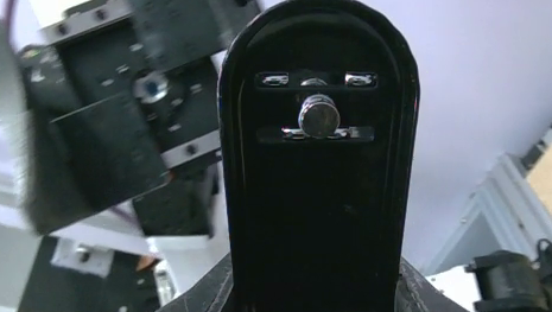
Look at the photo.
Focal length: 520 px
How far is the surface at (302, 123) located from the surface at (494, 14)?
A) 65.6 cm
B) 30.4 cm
A
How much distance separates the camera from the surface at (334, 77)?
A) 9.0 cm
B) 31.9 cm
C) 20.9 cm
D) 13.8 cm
A
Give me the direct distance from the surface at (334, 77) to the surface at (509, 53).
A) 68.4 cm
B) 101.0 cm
A
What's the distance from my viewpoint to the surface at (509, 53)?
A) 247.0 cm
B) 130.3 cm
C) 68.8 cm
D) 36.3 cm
C
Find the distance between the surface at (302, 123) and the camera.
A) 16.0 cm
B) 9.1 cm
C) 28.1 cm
B
